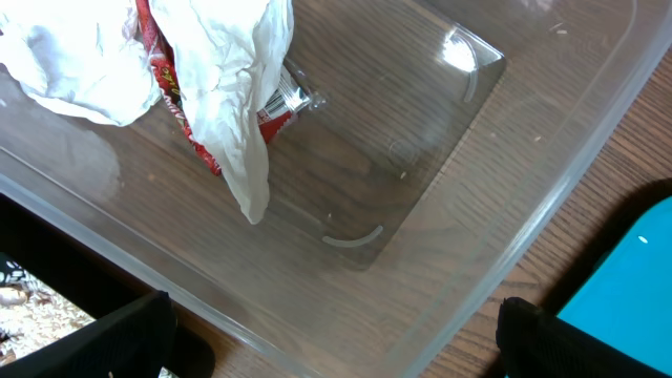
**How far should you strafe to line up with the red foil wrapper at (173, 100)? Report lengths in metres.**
Left: 0.083 metres

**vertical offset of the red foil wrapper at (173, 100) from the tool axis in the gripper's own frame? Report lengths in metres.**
Up: 0.037 metres

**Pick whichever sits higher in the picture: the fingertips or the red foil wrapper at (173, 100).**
The red foil wrapper at (173, 100)

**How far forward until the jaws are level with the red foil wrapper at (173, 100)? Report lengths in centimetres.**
10.5 centimetres

